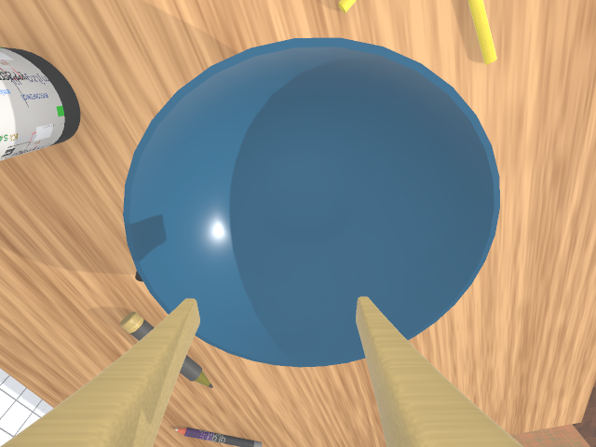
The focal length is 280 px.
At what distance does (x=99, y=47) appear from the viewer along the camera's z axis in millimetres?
168

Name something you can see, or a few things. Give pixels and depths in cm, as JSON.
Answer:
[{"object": "pen", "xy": [218, 438], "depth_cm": 37.3}, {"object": "marker", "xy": [143, 328], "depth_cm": 26.5}, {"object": "bowl", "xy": [311, 198], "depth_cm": 21.4}]

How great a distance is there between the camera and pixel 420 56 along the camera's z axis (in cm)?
17.4

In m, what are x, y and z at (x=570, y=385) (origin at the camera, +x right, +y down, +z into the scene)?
(0.346, 0.205, 0.350)

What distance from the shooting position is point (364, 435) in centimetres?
39.4

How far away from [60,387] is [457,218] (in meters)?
0.450

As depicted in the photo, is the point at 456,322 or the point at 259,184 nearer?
the point at 259,184

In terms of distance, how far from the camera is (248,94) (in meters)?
0.146

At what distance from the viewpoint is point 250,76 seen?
0.130m

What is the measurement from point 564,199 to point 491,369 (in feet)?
0.723

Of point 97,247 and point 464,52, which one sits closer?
point 464,52

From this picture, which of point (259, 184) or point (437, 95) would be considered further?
point (259, 184)

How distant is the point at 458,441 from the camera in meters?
0.069

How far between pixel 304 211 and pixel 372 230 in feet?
0.184

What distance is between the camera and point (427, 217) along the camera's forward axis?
18.8 cm

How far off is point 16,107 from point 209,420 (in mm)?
391

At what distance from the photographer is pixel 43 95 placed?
155 millimetres

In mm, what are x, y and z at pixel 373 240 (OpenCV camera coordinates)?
(61, 14, 221)
